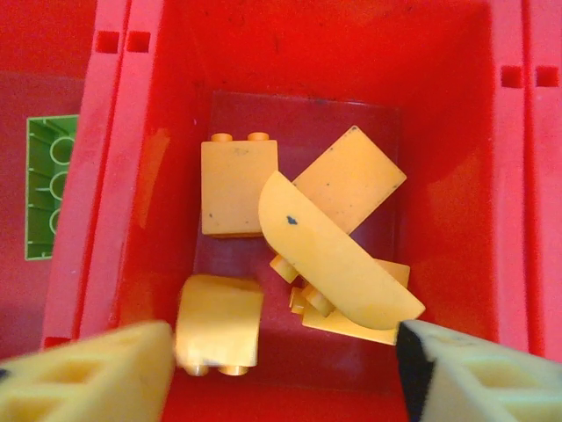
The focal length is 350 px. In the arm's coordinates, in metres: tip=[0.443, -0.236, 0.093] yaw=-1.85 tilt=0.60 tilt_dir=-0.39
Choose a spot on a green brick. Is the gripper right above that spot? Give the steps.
Green brick: at (48, 186)
Where the gripper would land: (272, 306)
Offset right in the image: about -0.101 m
Offset up in the image: about 0.056 m
Image right, in the arm's axes = (cos(yaw), sin(yaw)) = (cos(-1.85), sin(-1.85)) = (-0.276, -0.961)
Image up, in the arm's axes = (-sin(yaw), cos(yaw)) = (0.961, -0.276)
Move = offset right * image right + offset up * image up = -0.101 * (-0.276, -0.961) + 0.056 * (0.961, -0.276) = (0.082, 0.082) m
New position = tip + move = (0.443, -0.236) + (0.082, 0.082) = (0.525, -0.154) m
Length of the move = sqrt(0.082^2 + 0.082^2) = 0.116 m
Lined up (within 0.02 m)? 0.116 >= 0.02, so no
